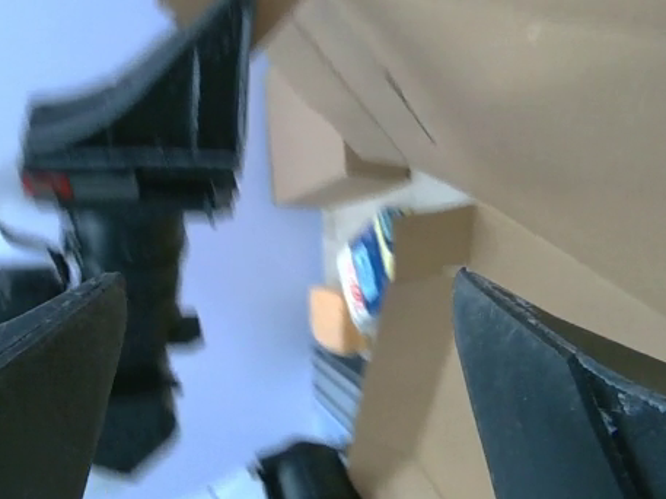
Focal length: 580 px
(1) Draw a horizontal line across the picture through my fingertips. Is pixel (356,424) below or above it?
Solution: Pixel (356,424) appears below the fingertips in the picture.
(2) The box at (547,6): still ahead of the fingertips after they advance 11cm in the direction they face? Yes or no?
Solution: No.
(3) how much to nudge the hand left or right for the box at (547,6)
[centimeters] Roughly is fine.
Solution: Around 7cm right.
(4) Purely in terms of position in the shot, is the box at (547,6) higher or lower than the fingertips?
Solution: In the shot, the box at (547,6) appears higher than the fingertips.
